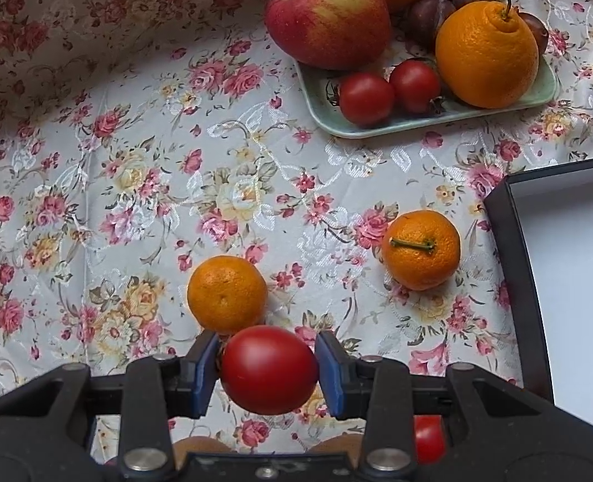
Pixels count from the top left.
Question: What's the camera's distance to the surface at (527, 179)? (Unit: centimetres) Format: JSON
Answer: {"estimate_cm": 20.3}

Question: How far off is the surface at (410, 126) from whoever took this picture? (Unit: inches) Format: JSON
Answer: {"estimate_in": 9.6}

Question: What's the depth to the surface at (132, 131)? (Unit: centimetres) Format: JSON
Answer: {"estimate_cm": 27.6}

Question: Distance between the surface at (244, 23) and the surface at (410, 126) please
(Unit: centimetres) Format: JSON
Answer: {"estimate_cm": 15.9}

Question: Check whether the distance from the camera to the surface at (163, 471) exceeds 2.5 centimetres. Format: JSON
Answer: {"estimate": true}

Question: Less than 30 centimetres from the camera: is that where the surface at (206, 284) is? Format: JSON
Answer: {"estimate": true}

